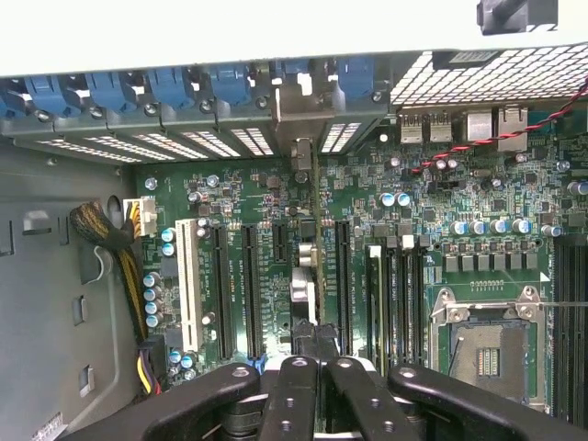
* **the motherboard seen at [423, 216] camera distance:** 24 centimeters.
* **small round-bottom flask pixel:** Not visible.
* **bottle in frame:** No.
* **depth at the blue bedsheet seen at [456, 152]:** Not in frame.
